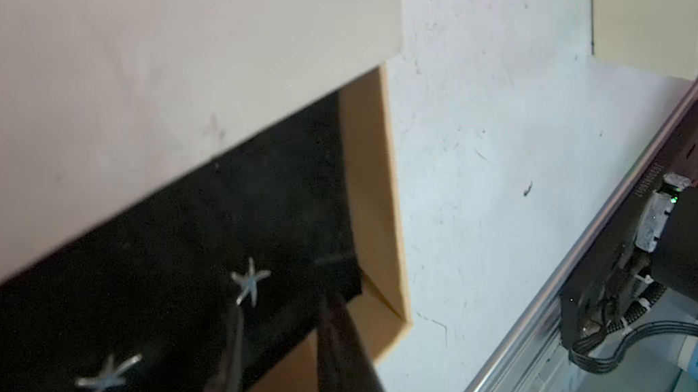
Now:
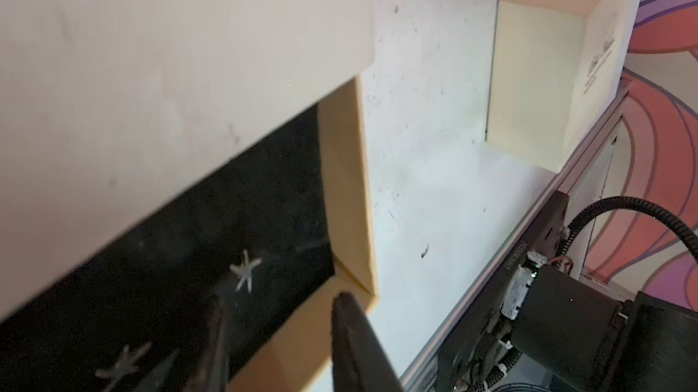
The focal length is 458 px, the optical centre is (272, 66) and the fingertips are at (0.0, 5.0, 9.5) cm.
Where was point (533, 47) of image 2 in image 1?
out of view
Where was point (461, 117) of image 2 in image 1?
[557, 30]
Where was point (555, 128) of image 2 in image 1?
[684, 27]
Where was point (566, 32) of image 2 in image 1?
out of view
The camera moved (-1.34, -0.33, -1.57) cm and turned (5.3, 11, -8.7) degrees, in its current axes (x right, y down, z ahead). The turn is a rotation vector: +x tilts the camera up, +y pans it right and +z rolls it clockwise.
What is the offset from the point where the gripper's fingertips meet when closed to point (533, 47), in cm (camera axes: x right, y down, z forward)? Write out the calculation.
In image 1: out of view, so can't triangulate
Depth by eye: about 20.7 cm
Right of the camera = (x - centre x) * depth / focal length = (533 - 272) * 20.7 / 458 = 11.8 cm
Down from the camera = (y - centre y) * depth / focal length = (47 - 66) * 20.7 / 458 = -0.9 cm
Offset = (right, down, depth) - fingertips = (11.8, -0.9, 20.7) - (0.0, 5.0, 9.5) = (11.8, -5.9, 11.2) cm
Between the fingers? no
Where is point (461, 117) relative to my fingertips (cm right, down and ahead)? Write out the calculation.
In image 1: (557, 30)
Lens distortion: small
Without the rotation = (557, 30) rotated by (-5.3, -11, 8.7) degrees = (446, 107)
Shift in x = 446 - 461 = -15 px
Pixels from centre = 446 - 272 = 174 px
Depth = (focal length * move right - pixels from centre * move ahead) / shift = (458 * (-1.34) - 174 * (-1.57)) / (-15) = (-613.72 - (-273.18)) / (-15) = -340.54 / (-15) = 22.7 cm
Right of the camera: about 9.4 cm
Down from the camera: about 2.3 cm
Offset = (right, down, depth) - fingertips = (9.4, 2.3, 22.7) - (0.0, 5.0, 9.5) = (9.4, -2.7, 13.2) cm
Between the fingers? no
